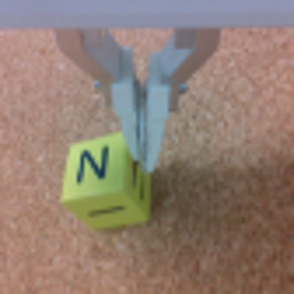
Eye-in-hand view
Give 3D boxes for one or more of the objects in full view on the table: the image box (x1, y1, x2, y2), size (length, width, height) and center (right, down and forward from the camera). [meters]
- yellow letter cube: [63, 133, 150, 231]; [0.036, 0.035, 0.037]; [-0.020, 0.019, 0.194] m

